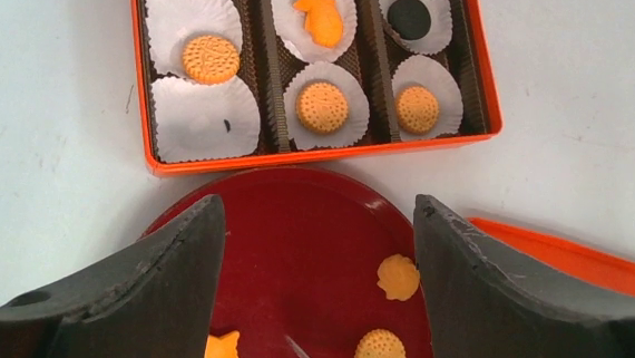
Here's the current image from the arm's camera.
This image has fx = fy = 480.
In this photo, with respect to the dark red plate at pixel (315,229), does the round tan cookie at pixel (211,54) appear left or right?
left
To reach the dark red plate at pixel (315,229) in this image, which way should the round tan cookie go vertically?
down
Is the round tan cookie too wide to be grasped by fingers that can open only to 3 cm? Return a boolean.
true
